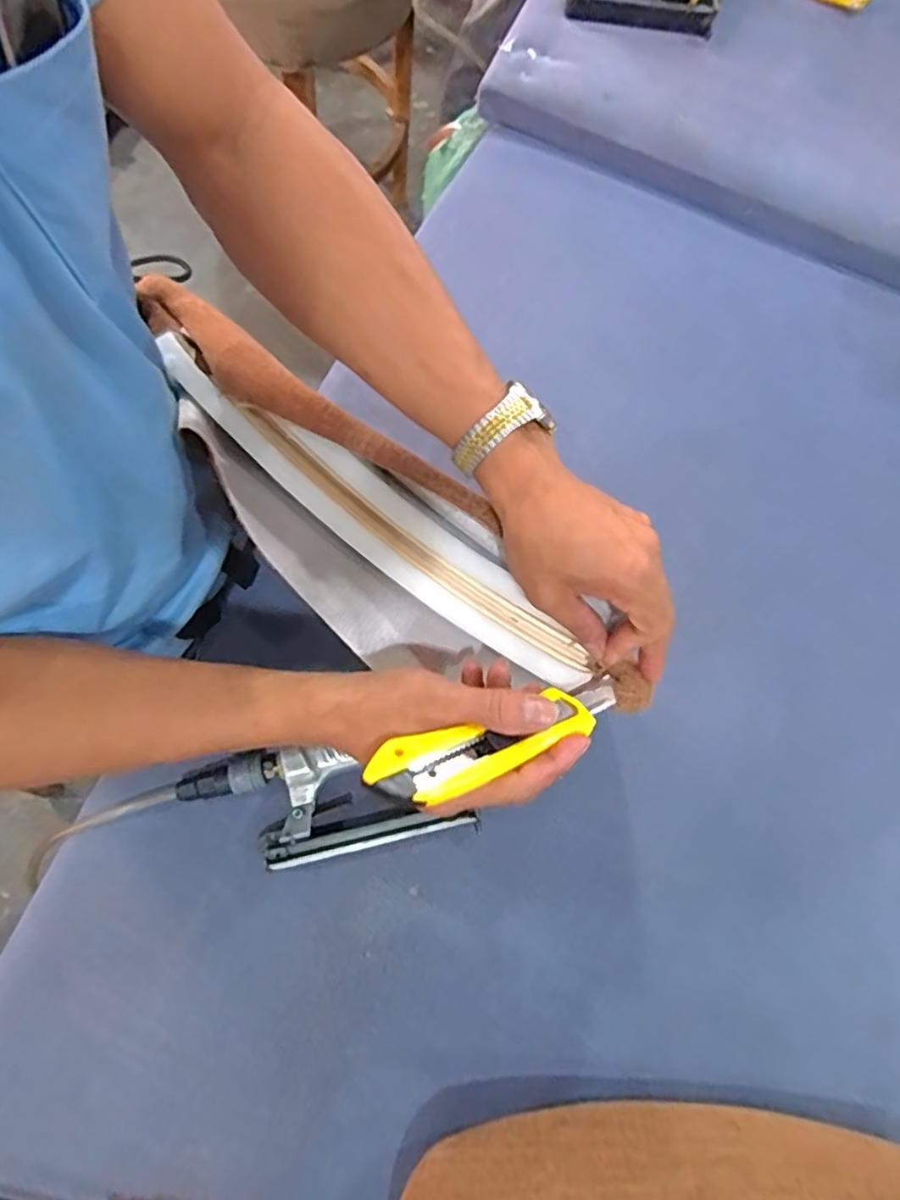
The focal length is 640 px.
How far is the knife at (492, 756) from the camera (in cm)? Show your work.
Opposite edges: (362, 782), (614, 701)
True size across the view ≈ 14.2 cm
Size in the image = √((614 - 362)² + (782 - 701)²) = 265 px
Distance from the camera = focal length × true size / size in the image = 640 × 14.2 / 265 = 34.3 cm
